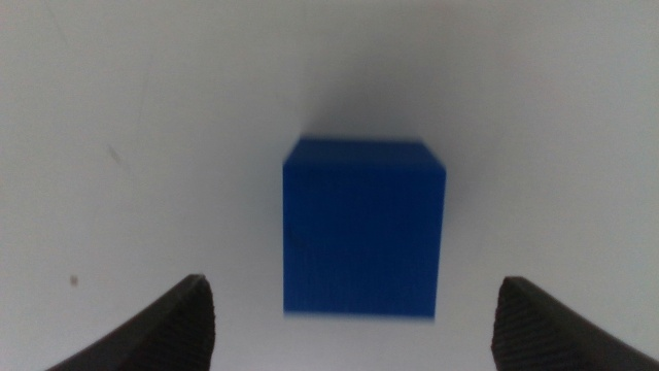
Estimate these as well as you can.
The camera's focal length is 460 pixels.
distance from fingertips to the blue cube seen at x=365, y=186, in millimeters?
My estimate: 39 millimeters.

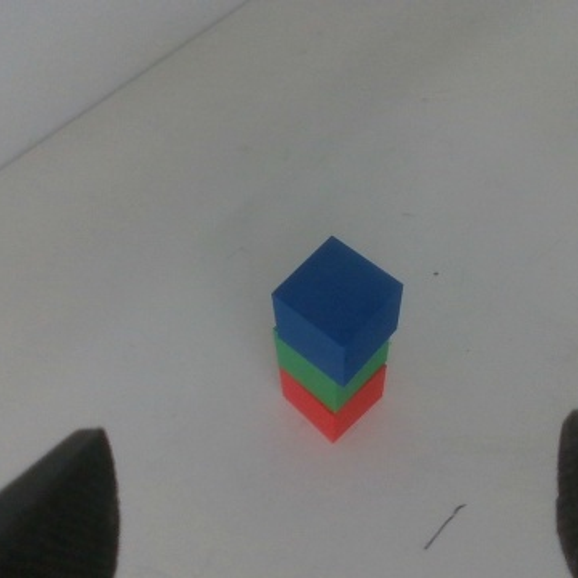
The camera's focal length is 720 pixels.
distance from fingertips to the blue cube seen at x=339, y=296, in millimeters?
My estimate: 260 millimeters.

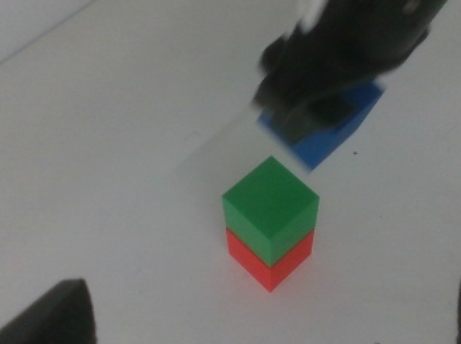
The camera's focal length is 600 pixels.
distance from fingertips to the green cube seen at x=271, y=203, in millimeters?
My estimate: 289 millimeters.

